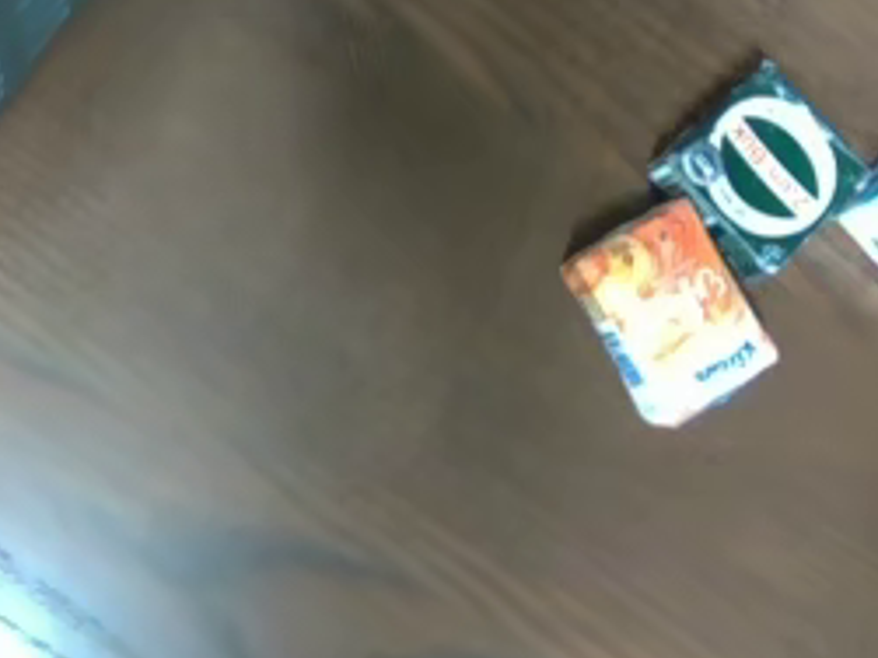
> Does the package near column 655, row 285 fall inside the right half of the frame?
yes
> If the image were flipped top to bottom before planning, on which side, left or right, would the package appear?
right
